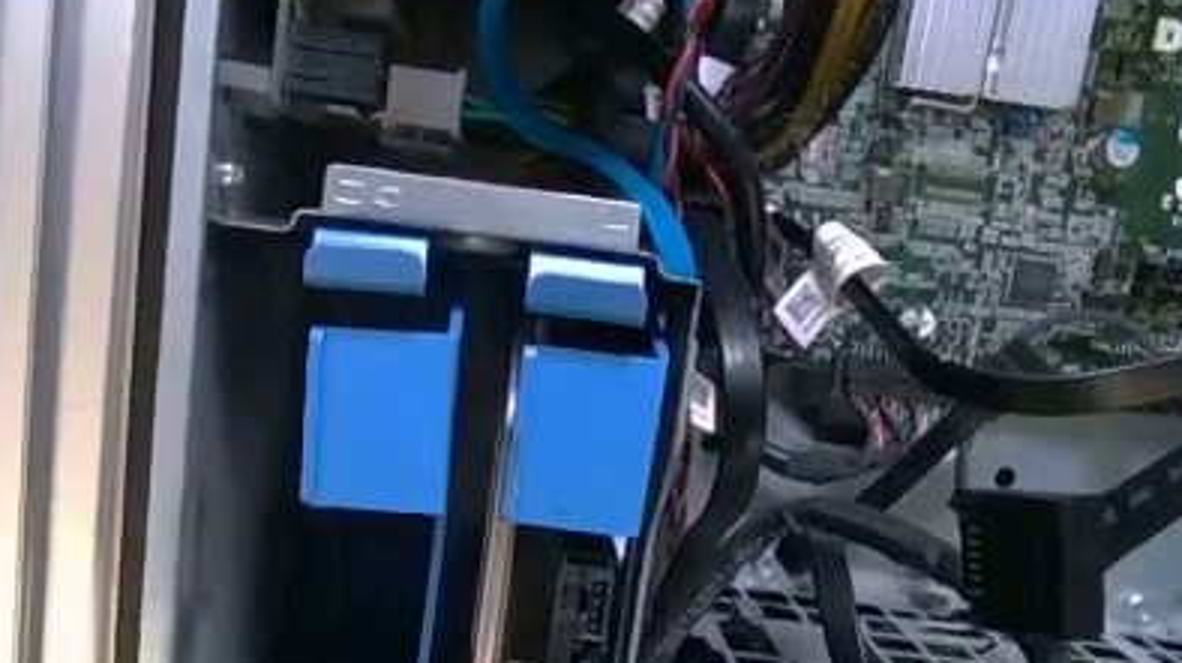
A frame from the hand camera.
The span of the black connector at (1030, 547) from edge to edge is 1.4 centimeters.
